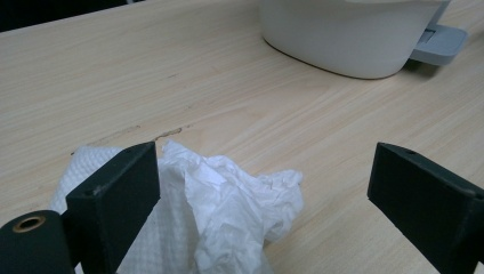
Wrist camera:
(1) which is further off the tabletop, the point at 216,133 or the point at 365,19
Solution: The point at 365,19.
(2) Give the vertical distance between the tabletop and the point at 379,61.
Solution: 0.9 inches.
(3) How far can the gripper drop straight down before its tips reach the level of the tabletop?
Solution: 2.4 inches.
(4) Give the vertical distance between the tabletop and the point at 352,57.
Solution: 0.9 inches.
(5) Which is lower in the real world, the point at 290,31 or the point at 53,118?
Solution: The point at 53,118.
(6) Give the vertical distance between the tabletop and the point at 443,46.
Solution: 1.2 inches.
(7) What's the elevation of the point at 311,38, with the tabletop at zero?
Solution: 1.3 inches.
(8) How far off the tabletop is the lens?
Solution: 5.9 inches.
